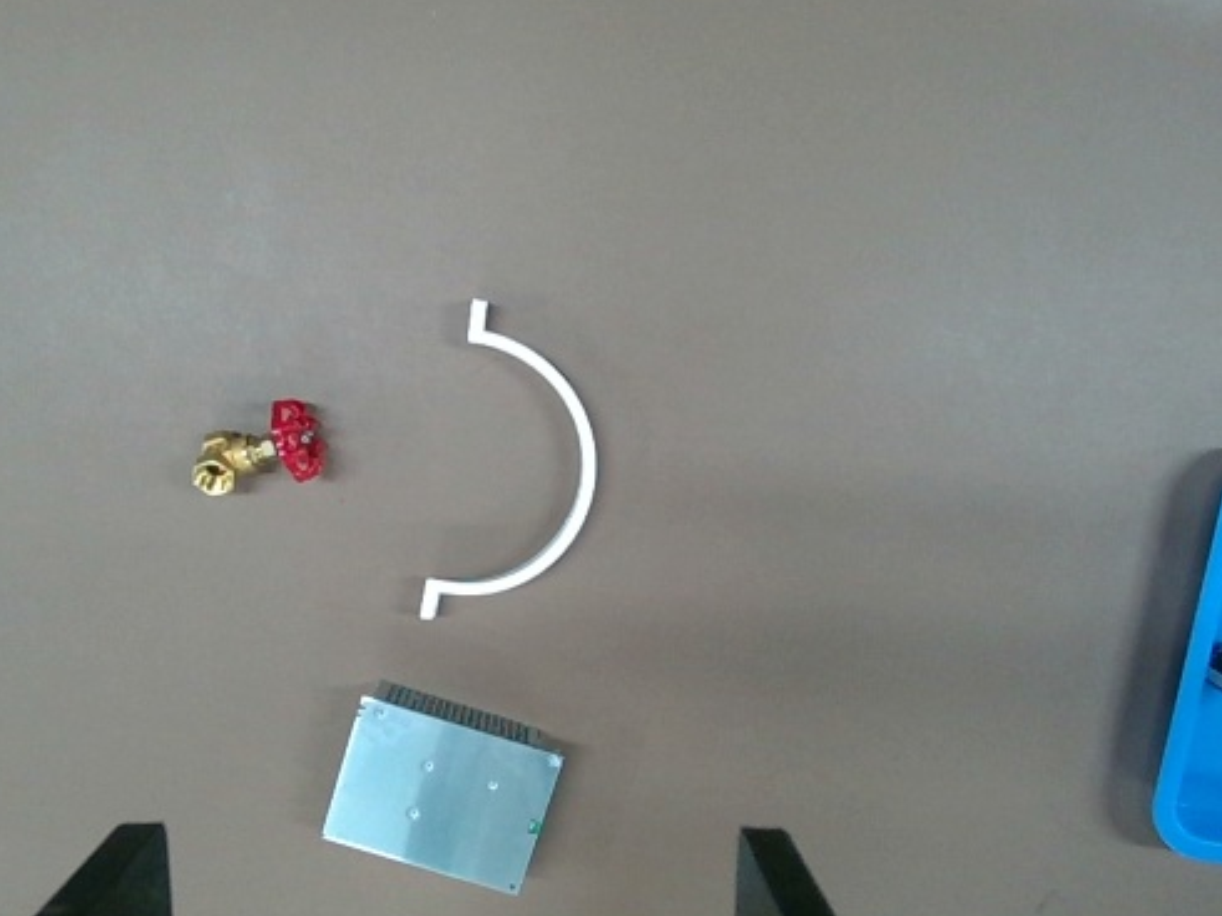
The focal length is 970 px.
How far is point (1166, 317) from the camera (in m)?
0.59
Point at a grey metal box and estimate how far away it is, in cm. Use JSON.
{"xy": [444, 792], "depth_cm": 60.1}
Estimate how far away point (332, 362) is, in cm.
60.3
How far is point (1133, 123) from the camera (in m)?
0.57
